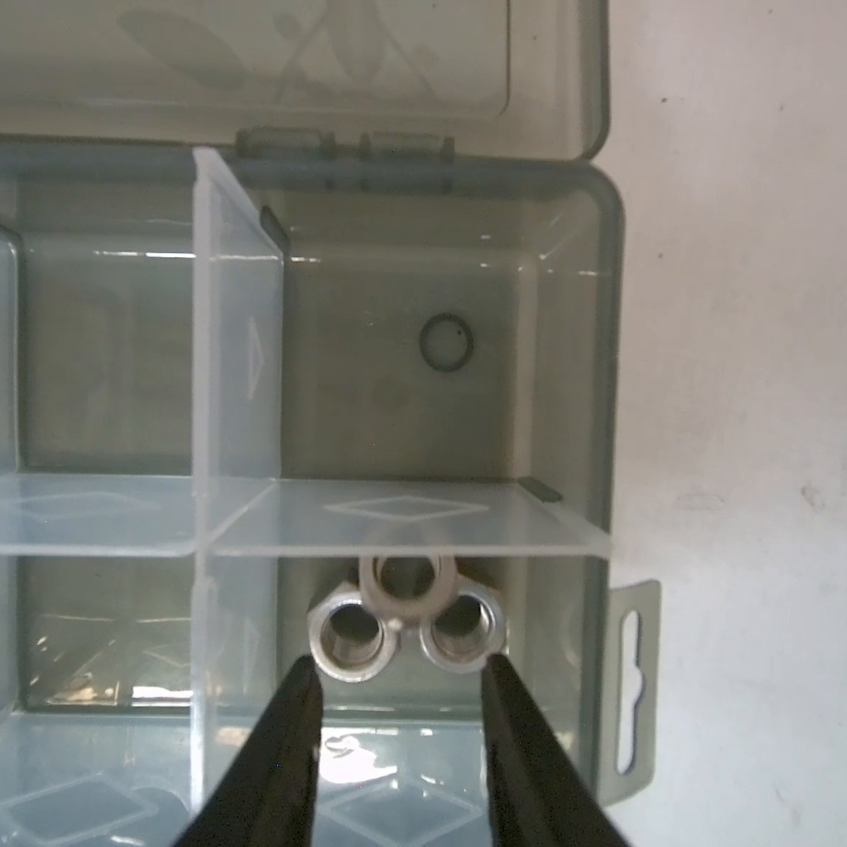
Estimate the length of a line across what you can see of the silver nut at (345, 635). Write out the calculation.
True span ≈ 2.4 cm
Edge pixels: (317, 603), (378, 672)
Span in the image = sqrt((378 - 317)^2 + (672 - 603)^2) = 92 px
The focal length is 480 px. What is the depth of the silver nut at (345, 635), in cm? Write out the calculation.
Depth = focal length * true span / span in the image = 480 * 2.4 / 92 = 12.5 cm
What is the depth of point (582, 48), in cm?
13.7
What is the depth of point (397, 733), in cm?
13.7
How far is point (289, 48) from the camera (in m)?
0.13
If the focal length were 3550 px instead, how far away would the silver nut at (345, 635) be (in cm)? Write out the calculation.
Depth = focal length * true span / span in the image = 3550 * 2.4 / 92 = 92.6 cm
